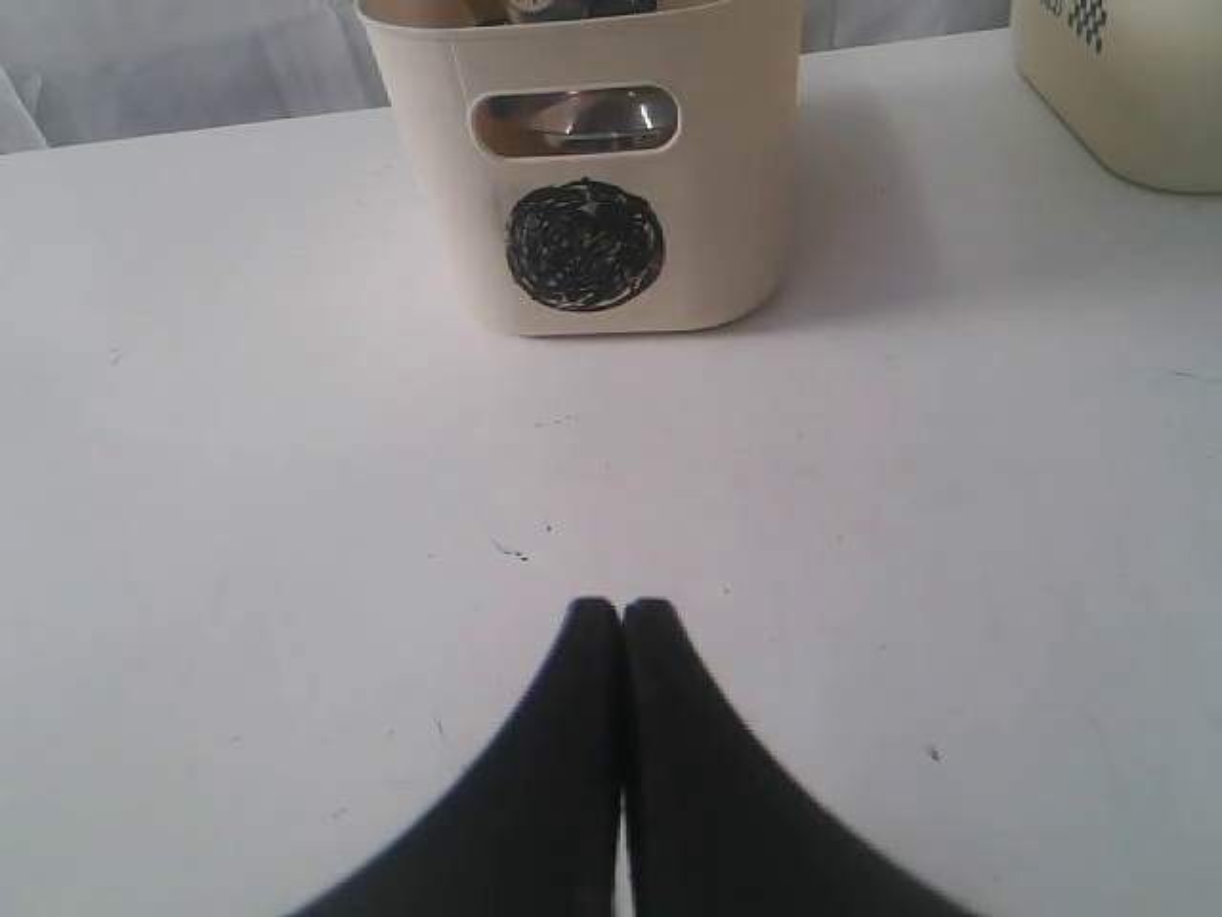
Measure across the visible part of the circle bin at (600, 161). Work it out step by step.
True size ≈ 15.5 cm
Opposite edges: (415, 167), (789, 167)
Size in pixels = 789 − 415 = 374 px
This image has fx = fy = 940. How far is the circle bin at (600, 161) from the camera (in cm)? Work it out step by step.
Depth = focal length × true size ÷ size in pixels = 940 × 15.5 ÷ 374 = 39.0 cm
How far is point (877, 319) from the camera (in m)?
0.419
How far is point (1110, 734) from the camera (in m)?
0.255
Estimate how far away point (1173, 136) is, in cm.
44.3
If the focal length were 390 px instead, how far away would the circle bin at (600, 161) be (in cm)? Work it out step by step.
Depth = focal length × true size ÷ size in pixels = 390 × 15.5 ÷ 374 = 16.2 cm
